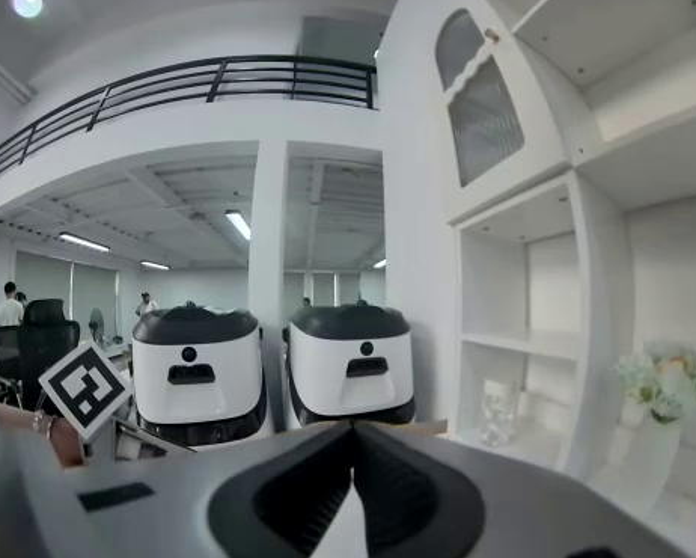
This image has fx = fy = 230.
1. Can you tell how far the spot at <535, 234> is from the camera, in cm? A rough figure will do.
~44 centimeters
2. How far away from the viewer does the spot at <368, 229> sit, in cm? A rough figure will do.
~447 centimeters
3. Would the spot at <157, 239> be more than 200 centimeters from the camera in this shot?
Yes
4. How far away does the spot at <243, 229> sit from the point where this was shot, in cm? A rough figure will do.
~329 centimeters
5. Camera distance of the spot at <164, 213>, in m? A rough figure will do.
~3.04 meters
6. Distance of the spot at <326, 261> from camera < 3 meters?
No
